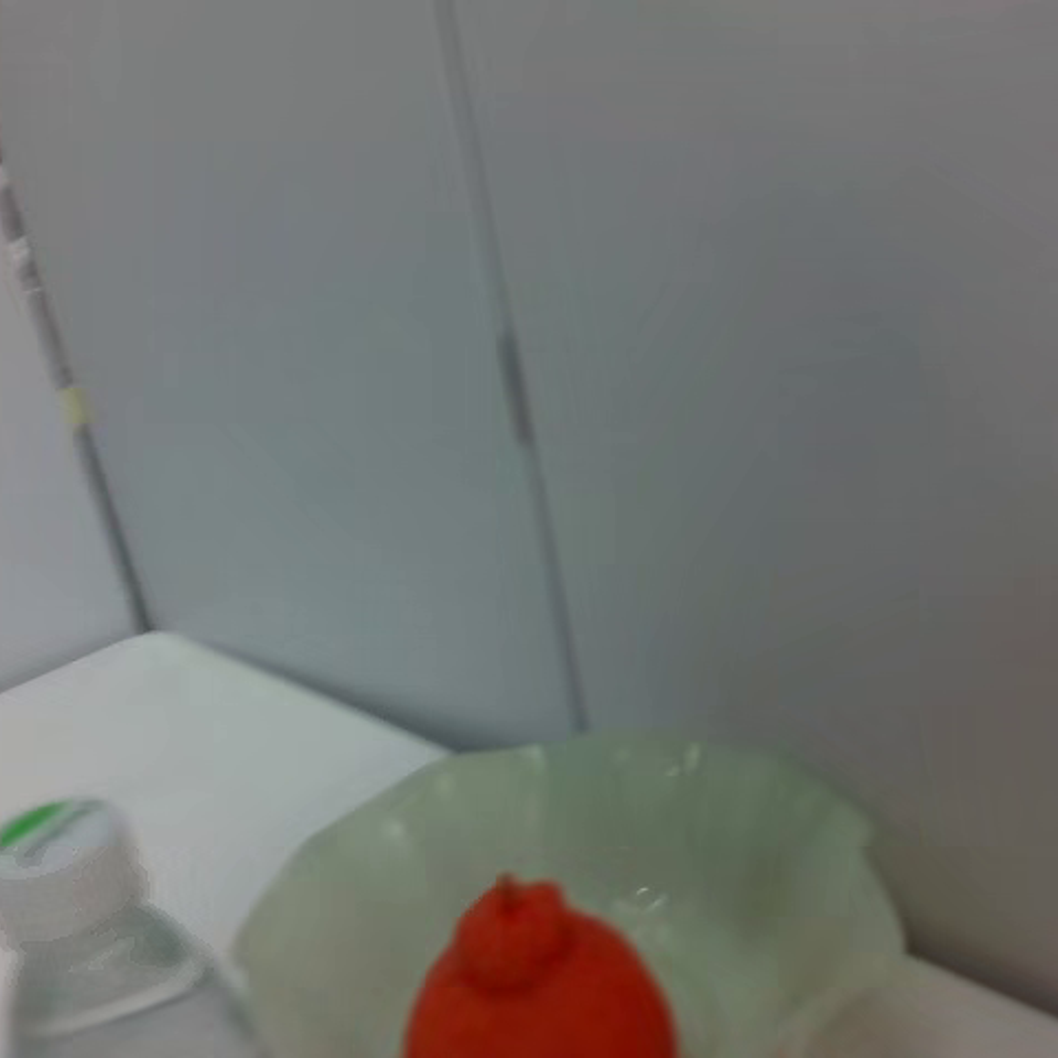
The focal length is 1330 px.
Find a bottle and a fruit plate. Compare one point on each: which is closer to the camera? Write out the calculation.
Bottle: pixel (80, 926), depth ≈ 28.9 cm
Fruit plate: pixel (761, 882), depth ≈ 48.1 cm
Depths: 28.9 < 48.1
Closer to the camera: bottle
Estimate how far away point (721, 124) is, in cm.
42.1
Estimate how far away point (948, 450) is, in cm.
41.1
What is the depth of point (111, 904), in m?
0.29
